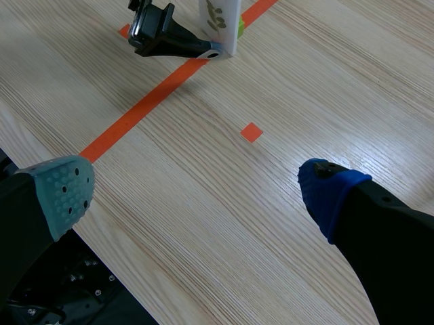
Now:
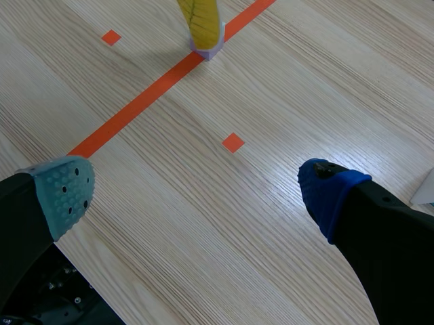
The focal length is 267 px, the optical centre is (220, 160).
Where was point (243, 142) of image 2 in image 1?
[262, 131]
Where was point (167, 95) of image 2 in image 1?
[184, 86]
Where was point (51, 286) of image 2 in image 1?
[73, 278]
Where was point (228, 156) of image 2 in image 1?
[247, 145]
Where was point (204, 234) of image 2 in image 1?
[224, 224]
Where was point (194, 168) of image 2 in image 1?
[213, 158]
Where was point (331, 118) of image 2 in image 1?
[351, 106]
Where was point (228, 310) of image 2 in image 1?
[250, 299]
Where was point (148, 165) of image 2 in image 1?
[167, 156]
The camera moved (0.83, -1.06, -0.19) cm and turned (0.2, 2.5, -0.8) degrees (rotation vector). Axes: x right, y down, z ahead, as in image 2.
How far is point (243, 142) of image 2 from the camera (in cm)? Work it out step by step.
Match in image 1: (262, 131)
Lens distortion: small
Corrected for the turn = (262, 131) rotated by (-0.2, -2.5, 0.8) degrees = (251, 133)
Disparity in y = 133 - 142 = -9 px, too small to triangulate
Depth: about 31.9 cm
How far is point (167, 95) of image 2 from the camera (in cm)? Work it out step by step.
Match in image 1: (184, 86)
Lens distortion: small
Corrected for the turn = (184, 86) rotated by (-0.2, -2.5, 0.8) degrees = (173, 86)
Disparity in y = 86 - 95 = -9 px, too small to triangulate
Depth: about 33.4 cm
